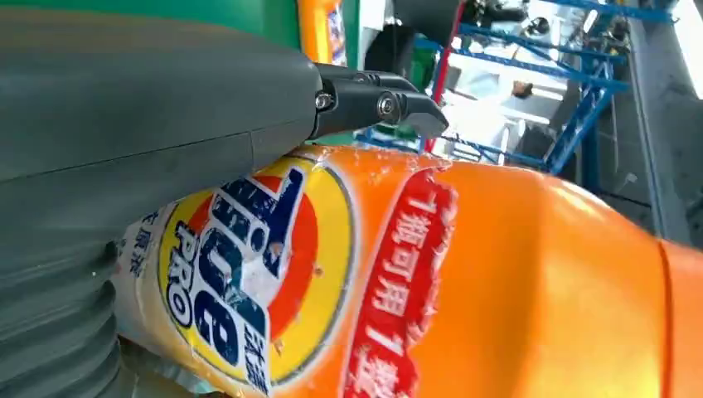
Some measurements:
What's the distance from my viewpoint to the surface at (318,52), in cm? 55.5 centimetres
